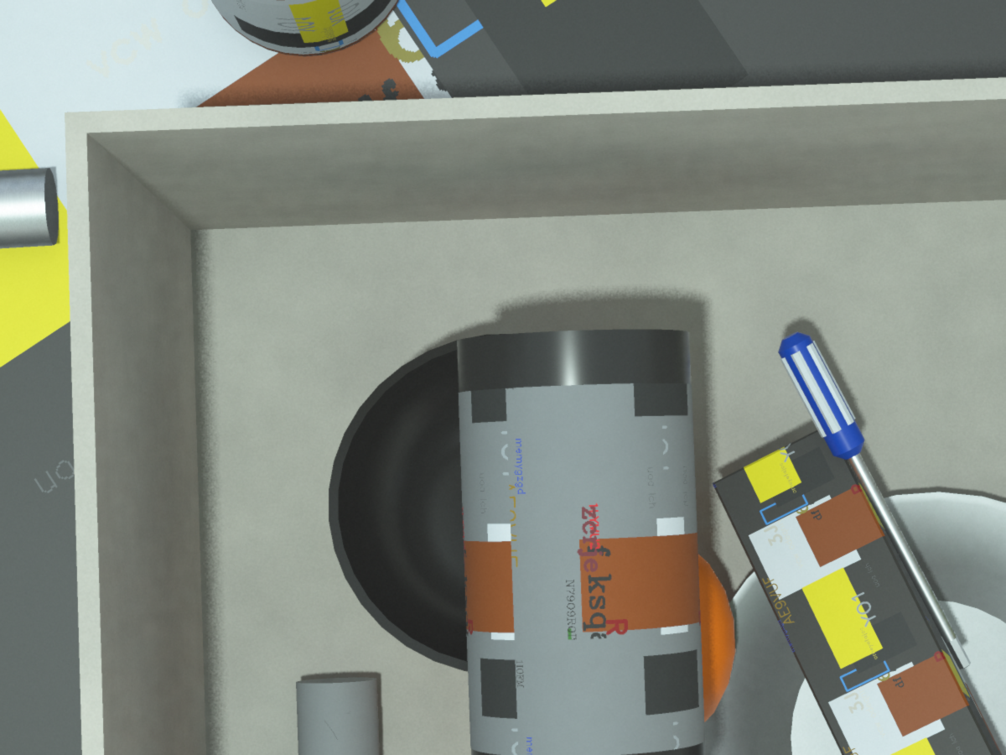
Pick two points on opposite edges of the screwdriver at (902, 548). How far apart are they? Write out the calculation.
Actual size ≈ 12.1 cm
Opposite edges: (789, 336), (965, 667)
Size in pixels = √((965 - 789)² + (667 - 336)²) = 375 px
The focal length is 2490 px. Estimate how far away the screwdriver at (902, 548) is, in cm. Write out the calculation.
Distance = focal length × actual size / size in pixels = 2490 × 12.1 / 375 = 80.3 cm
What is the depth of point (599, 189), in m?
0.798
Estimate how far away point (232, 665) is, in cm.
85.7
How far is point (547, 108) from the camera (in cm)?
64.9
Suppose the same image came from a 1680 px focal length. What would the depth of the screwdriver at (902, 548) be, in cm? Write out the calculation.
Distance = focal length × actual size / size in pixels = 1680 × 12.1 / 375 = 54.2 cm
